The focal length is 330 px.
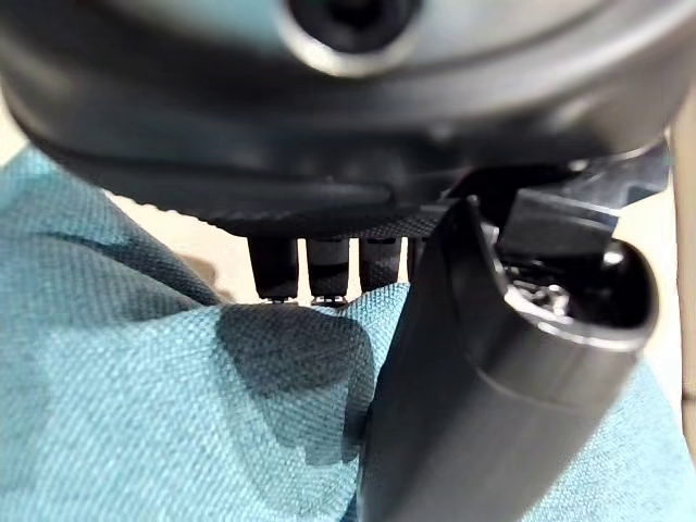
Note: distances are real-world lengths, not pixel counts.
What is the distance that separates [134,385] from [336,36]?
9.2 cm

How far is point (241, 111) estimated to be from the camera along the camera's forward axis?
0.05 m

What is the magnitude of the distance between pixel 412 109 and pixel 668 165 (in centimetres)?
5.2

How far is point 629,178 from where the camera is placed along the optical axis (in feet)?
0.20

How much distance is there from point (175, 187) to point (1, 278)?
69mm

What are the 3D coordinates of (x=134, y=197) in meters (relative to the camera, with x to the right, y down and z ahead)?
(-0.048, -0.016, 0.069)

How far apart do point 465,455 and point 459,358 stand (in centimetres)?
2.3

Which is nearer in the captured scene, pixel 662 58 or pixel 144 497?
pixel 662 58

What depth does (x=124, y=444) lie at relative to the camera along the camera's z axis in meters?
0.08

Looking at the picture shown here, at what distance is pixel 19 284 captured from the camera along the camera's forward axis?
8.8 centimetres

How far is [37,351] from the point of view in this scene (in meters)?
0.08

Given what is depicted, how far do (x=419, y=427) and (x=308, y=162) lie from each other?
0.203ft

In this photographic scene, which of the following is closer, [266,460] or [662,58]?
[662,58]

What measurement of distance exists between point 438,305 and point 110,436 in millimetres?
87

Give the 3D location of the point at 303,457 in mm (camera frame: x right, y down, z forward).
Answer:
(-15, 45, 80)

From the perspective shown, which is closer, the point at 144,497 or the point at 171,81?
the point at 171,81

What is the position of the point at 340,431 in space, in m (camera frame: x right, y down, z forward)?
(-0.006, 0.039, 0.082)

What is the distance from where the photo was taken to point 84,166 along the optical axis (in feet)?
0.20

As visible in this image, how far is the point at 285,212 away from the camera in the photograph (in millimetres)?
74

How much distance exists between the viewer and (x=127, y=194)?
6.8cm

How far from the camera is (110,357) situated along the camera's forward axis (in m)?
0.09
